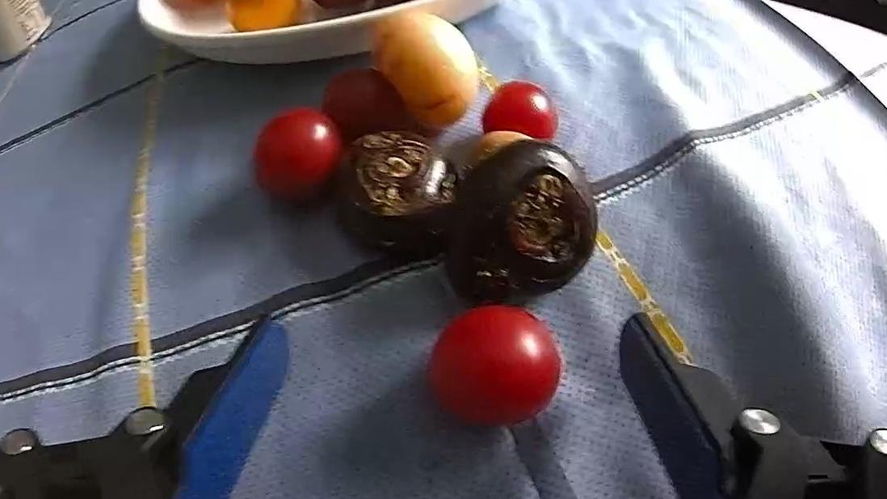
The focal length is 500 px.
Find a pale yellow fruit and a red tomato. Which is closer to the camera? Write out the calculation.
Pale yellow fruit: at (426, 69), depth ≈ 16.4 cm
Red tomato: at (495, 364), depth ≈ 10.8 cm
Comparison: 10.8 < 16.4
Closer to the camera: red tomato
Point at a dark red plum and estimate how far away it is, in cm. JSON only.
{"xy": [362, 101], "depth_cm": 17.1}
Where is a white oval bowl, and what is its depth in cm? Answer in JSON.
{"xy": [259, 36], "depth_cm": 18.4}
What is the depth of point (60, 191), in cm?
18.5
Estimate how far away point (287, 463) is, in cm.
11.5
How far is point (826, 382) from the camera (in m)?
0.12
